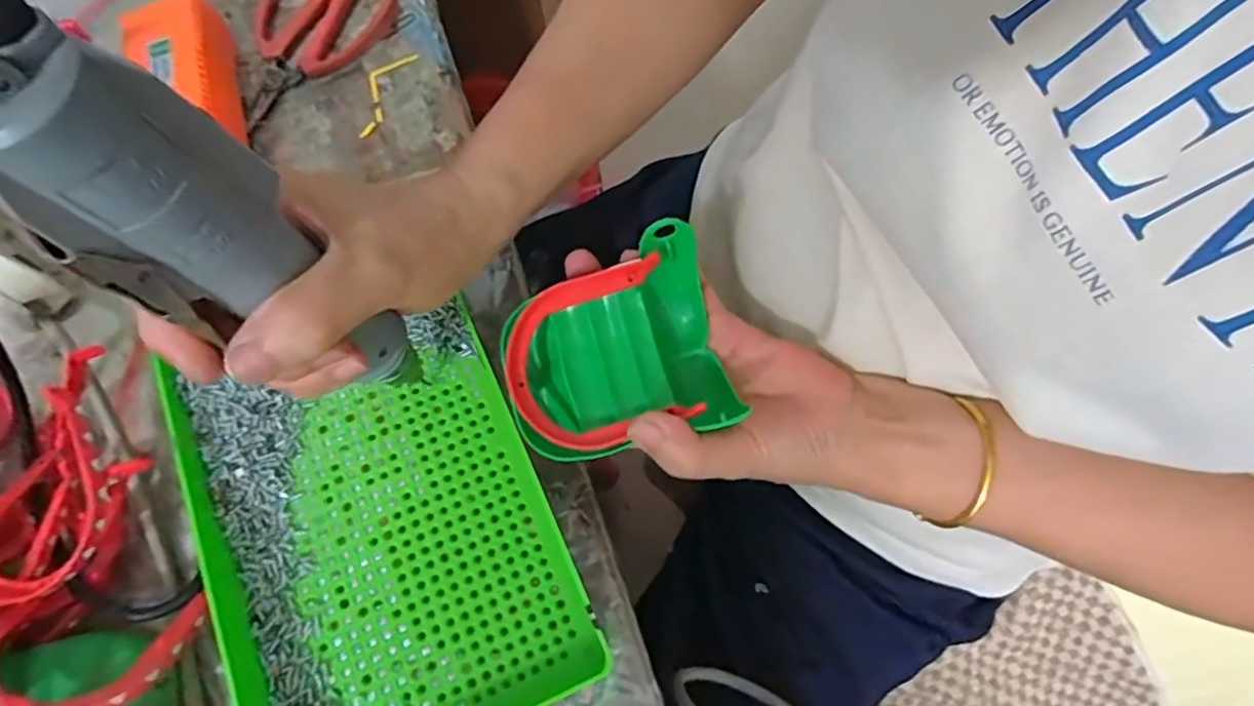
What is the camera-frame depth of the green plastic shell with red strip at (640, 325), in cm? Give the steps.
Opposite edges: (506, 383), (708, 318)
Real span across the view ≈ 9.6 cm
Span in the image = √((708 − 506)² + (383 − 318)²) = 212 px
Focal length ≈ 650 px
Distance = focal length × real span ÷ span in the image = 650 × 9.6 ÷ 212 = 29.4 cm
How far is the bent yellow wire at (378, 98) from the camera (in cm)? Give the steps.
Opposite edges: (405, 55), (360, 139)
Real span across the view ≈ 6.1 cm
Span in the image = √((405 − 360)² + (139 − 55)²) = 95 px
Distance = focal length × real span ÷ span in the image = 650 × 6.1 ÷ 95 = 41.7 cm
